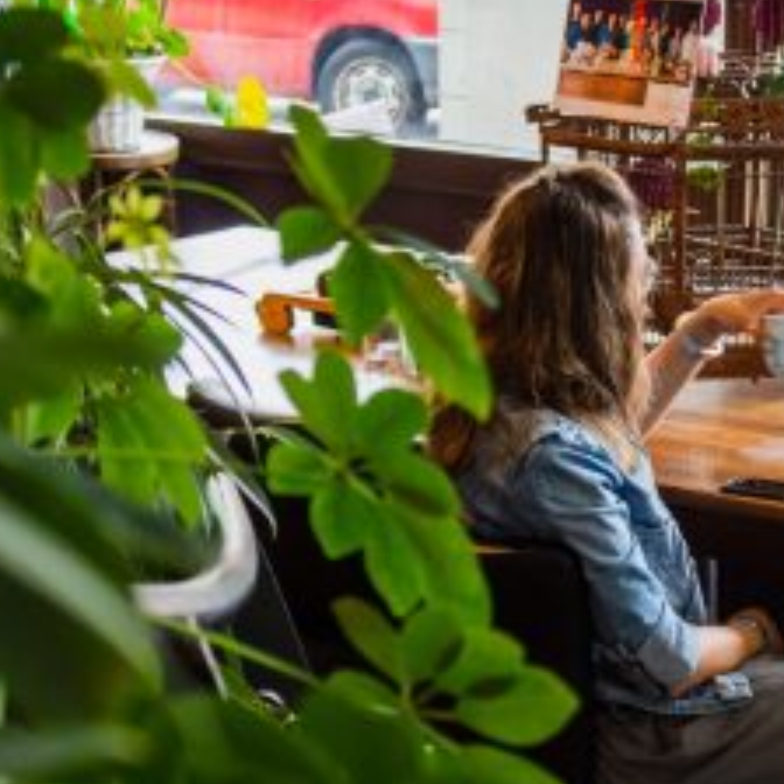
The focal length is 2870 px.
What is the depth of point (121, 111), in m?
5.617
